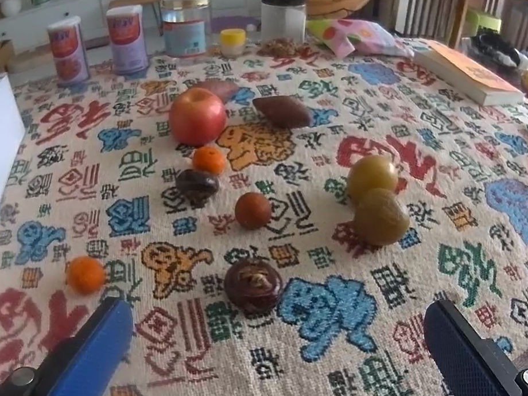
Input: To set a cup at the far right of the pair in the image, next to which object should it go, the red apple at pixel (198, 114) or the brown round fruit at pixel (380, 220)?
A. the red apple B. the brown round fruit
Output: B. the brown round fruit
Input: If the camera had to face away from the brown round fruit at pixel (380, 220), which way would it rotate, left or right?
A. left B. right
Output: A. left
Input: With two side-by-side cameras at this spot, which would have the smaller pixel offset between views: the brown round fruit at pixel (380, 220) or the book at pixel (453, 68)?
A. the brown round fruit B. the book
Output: B. the book
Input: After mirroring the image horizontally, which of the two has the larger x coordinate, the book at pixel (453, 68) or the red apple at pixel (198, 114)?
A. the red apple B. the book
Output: A. the red apple
